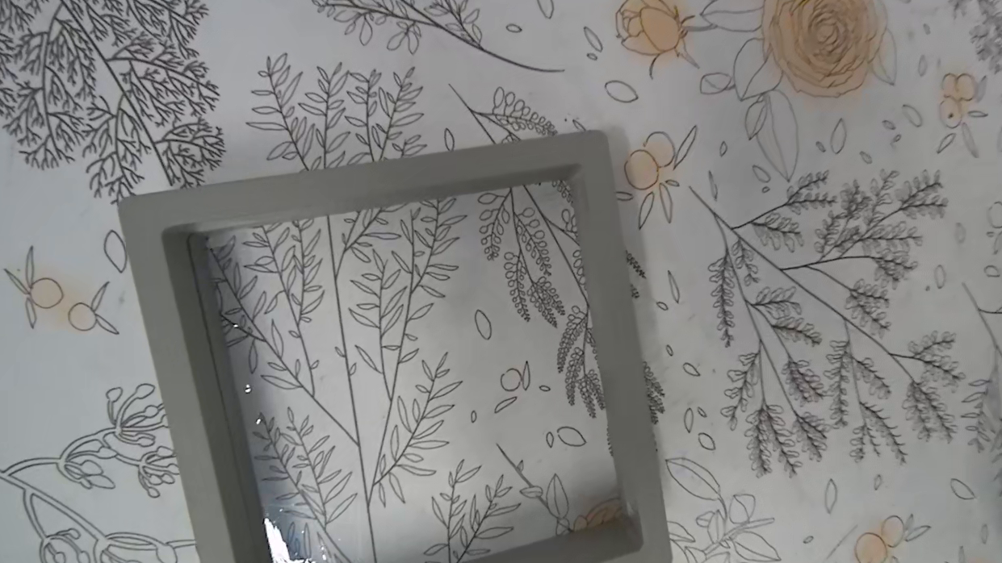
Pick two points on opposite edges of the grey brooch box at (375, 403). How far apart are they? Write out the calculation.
True span ≈ 11.3 cm
Edges: (176, 450), (638, 342)
Span in pixels = √((638 − 176)² + (450 − 342)²) = 474 px
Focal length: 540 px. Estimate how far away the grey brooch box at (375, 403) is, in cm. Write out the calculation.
Depth = focal length × true span ÷ span in pixels = 540 × 11.3 ÷ 474 = 12.9 cm
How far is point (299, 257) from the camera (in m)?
0.141
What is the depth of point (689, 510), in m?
0.164
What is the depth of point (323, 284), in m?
0.142
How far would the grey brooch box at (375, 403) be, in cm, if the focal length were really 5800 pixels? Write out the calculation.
Depth = focal length × true span ÷ span in pixels = 5800 × 11.3 ÷ 474 = 138.3 cm
